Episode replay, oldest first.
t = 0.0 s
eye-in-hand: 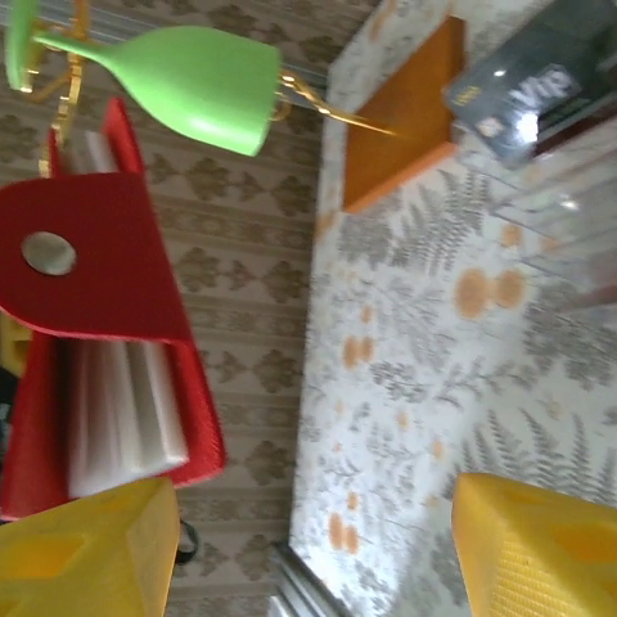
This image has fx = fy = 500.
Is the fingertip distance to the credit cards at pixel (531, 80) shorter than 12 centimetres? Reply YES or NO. NO
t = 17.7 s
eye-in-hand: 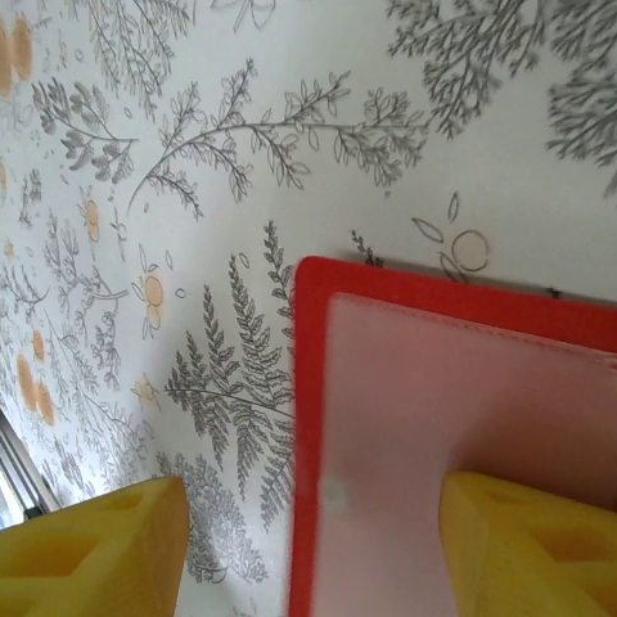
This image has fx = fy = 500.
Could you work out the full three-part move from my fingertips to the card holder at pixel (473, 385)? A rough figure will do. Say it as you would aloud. right by three centimetres; up by two centimetres; forward by one centimetre
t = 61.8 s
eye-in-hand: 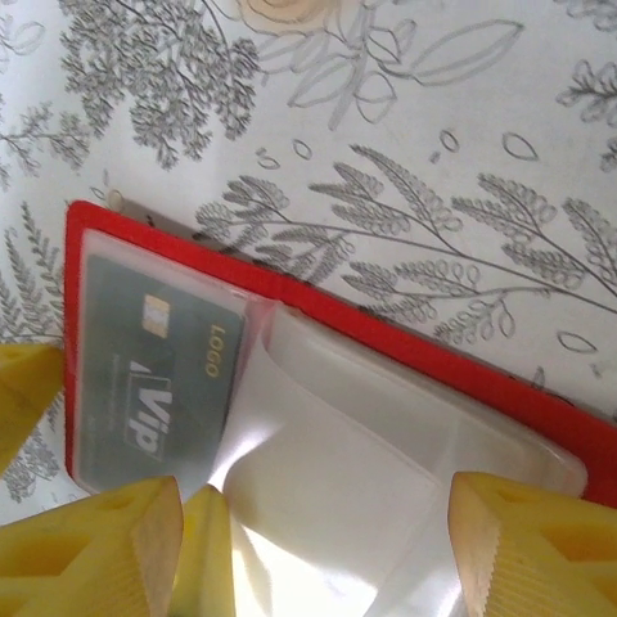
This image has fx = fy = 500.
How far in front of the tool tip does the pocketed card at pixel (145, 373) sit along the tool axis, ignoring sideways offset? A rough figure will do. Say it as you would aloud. six centimetres
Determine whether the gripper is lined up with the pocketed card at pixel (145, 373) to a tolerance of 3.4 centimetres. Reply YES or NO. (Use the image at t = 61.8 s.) NO
